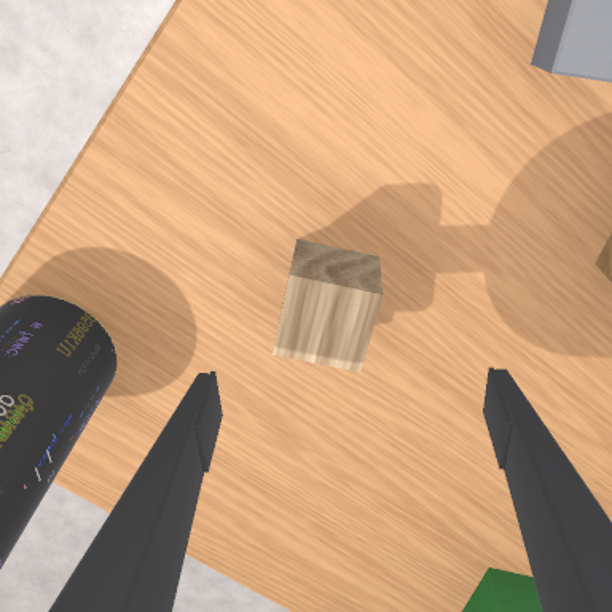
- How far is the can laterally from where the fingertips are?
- left: 4.0 inches
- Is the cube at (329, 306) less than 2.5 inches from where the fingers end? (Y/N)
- Y
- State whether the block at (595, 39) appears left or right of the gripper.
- right
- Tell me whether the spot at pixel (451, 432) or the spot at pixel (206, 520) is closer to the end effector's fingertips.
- the spot at pixel (451, 432)
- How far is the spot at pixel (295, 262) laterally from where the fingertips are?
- left: 0.8 inches
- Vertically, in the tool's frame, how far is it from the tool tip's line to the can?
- down: 0.4 inches
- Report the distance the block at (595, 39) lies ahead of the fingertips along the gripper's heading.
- approx. 1.9 inches
